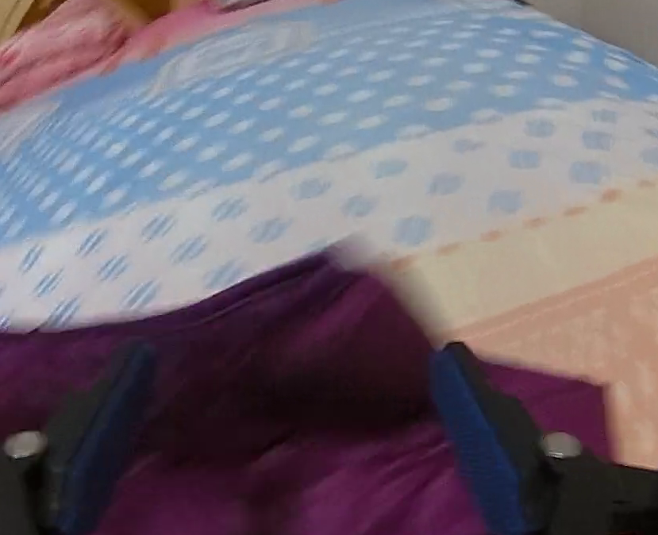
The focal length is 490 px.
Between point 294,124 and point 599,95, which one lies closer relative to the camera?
point 599,95

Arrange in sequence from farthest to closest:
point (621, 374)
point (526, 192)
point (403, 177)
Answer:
point (403, 177) → point (526, 192) → point (621, 374)

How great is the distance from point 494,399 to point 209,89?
0.71m

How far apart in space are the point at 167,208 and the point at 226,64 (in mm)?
447

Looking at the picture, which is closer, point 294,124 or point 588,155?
point 588,155

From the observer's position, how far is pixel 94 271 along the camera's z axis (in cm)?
40.8

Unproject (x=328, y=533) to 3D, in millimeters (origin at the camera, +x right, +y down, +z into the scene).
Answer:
(2, 108, 175)

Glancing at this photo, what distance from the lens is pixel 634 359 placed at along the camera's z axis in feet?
0.74

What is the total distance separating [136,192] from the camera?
0.50 meters

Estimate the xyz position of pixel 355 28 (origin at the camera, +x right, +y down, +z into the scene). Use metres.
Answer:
(0.053, -0.416, 0.780)

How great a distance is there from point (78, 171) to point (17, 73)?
82.8cm

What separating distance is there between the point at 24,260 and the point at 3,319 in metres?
0.09

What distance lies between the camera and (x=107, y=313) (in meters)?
0.36

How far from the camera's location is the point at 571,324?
0.26 meters

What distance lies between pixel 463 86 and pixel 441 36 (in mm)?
205

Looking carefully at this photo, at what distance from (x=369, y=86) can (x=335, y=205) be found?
0.807 ft

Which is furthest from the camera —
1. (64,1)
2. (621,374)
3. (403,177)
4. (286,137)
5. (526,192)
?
(64,1)

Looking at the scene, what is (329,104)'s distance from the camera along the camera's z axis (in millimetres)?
558

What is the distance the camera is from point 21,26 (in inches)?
54.22

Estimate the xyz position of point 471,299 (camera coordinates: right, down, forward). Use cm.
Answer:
(9.0, 2.1, 29.8)

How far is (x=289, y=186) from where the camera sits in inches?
17.39

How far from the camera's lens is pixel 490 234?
0.33m

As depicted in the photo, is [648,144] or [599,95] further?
[599,95]
